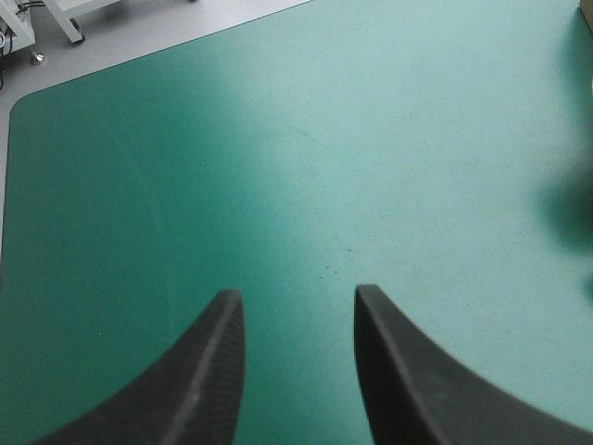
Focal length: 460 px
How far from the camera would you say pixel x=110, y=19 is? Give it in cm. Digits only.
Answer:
246
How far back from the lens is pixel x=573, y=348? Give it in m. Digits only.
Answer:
0.41
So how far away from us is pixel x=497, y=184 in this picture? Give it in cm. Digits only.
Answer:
51
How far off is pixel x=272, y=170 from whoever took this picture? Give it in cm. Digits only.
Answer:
57
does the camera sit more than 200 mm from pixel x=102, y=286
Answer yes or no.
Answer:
yes
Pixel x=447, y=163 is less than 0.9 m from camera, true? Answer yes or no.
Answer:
yes
